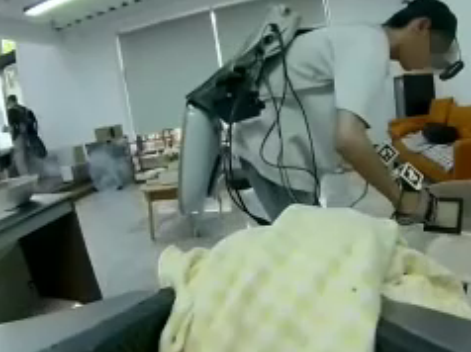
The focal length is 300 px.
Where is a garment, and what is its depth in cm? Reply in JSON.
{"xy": [339, 68], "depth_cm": 75.1}
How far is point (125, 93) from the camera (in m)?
4.793
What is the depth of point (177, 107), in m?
4.740
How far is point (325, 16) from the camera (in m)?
3.982
